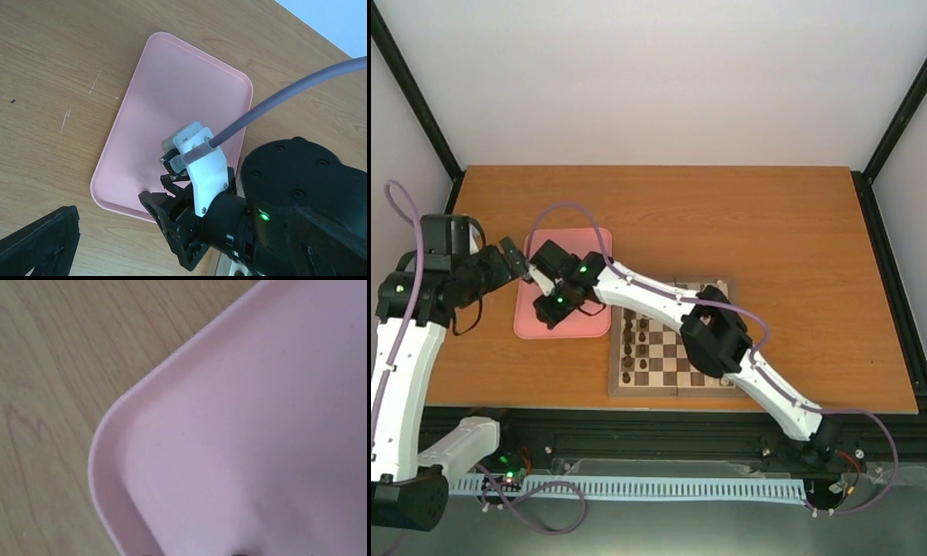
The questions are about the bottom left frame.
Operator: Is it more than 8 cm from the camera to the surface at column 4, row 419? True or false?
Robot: true
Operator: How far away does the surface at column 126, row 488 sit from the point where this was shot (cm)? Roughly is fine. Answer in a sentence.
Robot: The surface at column 126, row 488 is at a depth of 15 cm.
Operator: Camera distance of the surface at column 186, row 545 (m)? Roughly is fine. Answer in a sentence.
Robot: The surface at column 186, row 545 has a depth from the camera of 0.14 m.
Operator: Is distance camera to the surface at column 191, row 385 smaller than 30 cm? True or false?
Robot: true
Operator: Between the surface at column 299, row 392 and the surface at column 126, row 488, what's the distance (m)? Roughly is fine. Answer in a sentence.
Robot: The distance of the surface at column 299, row 392 from the surface at column 126, row 488 is about 0.08 m.
